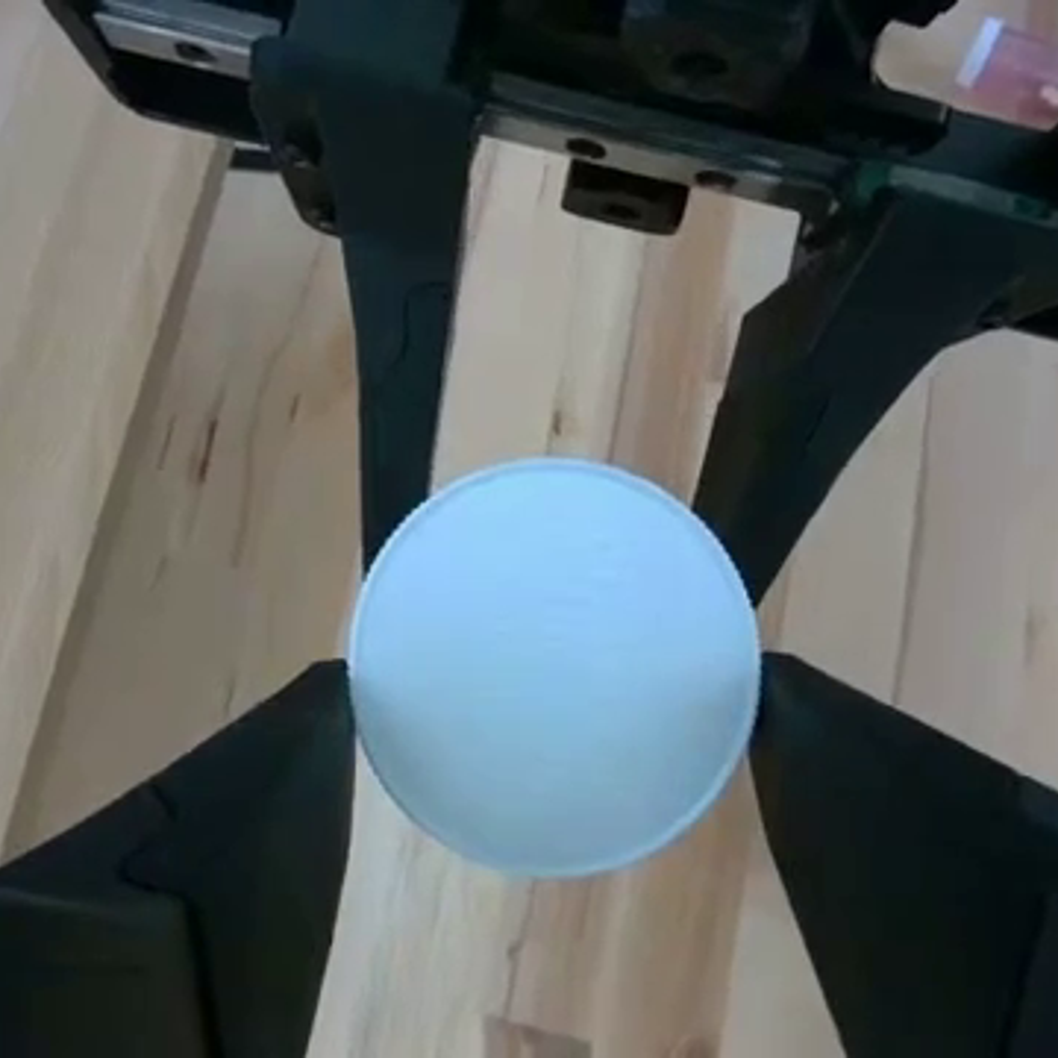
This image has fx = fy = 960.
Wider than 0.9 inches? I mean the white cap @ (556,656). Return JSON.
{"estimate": true}
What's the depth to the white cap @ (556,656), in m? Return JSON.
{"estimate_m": 0.100}
